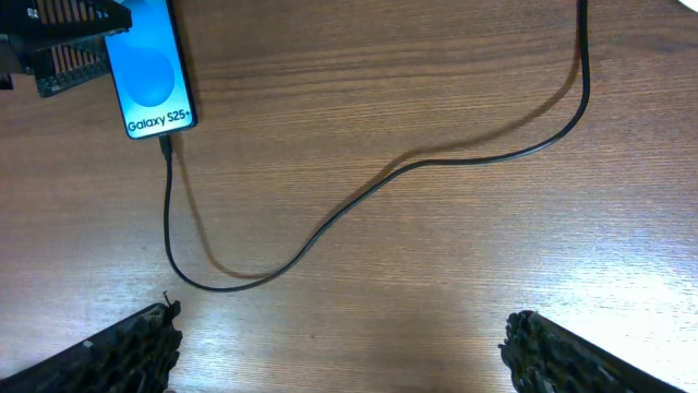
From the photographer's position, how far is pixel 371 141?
0.313m

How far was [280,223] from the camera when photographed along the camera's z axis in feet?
1.125

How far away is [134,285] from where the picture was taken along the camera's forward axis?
15.53 inches

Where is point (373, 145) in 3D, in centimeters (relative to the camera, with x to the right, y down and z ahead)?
(2.4, -4.4, 31.3)

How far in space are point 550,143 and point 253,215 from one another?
26.9cm

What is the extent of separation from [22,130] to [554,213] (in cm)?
56.6

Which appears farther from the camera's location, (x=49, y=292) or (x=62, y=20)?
(x=49, y=292)

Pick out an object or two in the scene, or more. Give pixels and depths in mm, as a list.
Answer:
- phone (153, 67): 347 mm

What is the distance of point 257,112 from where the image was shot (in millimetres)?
335

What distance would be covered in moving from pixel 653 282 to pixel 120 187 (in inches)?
19.86

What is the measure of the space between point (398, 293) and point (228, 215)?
18.3 centimetres

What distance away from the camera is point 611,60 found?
0.864ft

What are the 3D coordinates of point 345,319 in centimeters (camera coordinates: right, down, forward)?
(-0.1, 11.8, 33.9)

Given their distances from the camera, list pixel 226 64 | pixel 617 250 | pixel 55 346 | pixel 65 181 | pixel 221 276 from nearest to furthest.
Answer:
pixel 617 250
pixel 226 64
pixel 221 276
pixel 65 181
pixel 55 346

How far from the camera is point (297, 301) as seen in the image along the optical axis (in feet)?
1.143

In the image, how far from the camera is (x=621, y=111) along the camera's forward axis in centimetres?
26.6

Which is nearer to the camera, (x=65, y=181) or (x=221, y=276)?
(x=221, y=276)

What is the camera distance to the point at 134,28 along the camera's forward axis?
0.346 meters
